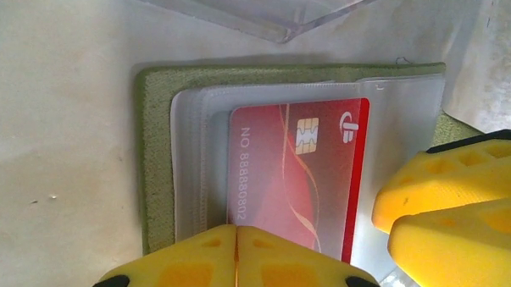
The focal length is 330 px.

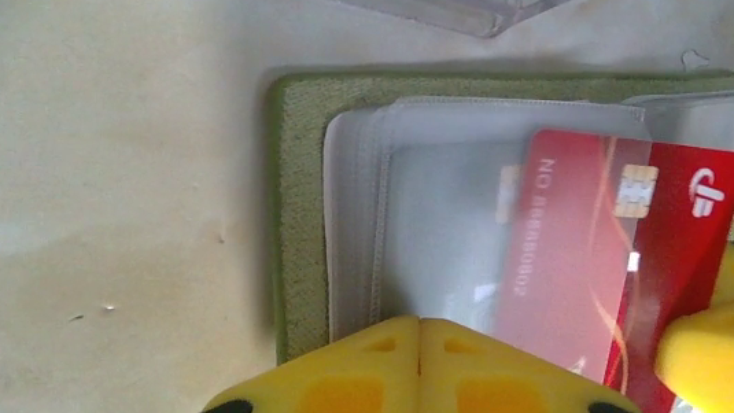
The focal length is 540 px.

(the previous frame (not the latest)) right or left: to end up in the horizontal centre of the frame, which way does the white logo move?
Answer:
Left
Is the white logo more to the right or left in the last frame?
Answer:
Right
